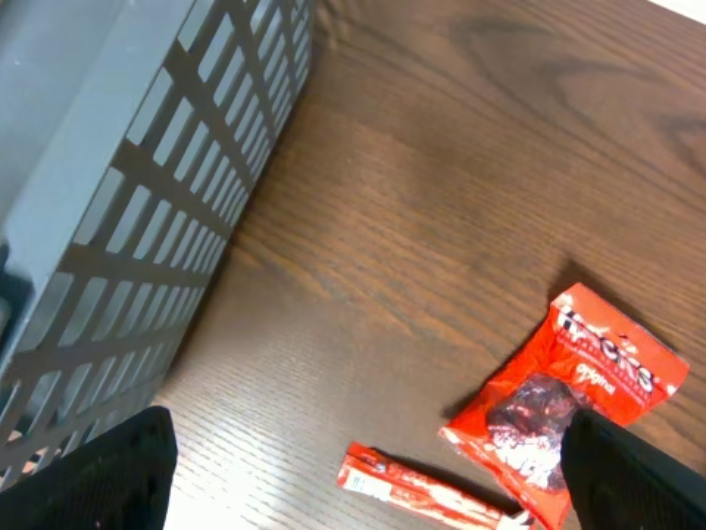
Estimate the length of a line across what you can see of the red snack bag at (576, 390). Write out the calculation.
Real size ≈ 15.5 cm
Edge pixels: (497, 481), (634, 324)
Apparent size = √((634 - 497)² + (481 - 324)²) = 208 px
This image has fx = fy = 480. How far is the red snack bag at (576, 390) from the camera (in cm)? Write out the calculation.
Distance from the camera = focal length × real size / apparent size = 480 × 15.5 / 208 = 35.8 cm
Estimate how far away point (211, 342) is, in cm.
37.4
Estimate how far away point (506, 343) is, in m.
0.380
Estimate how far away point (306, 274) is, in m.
0.382
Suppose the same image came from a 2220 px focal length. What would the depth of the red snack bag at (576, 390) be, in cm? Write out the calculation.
Distance from the camera = focal length × real size / apparent size = 2220 × 15.5 / 208 = 165.4 cm
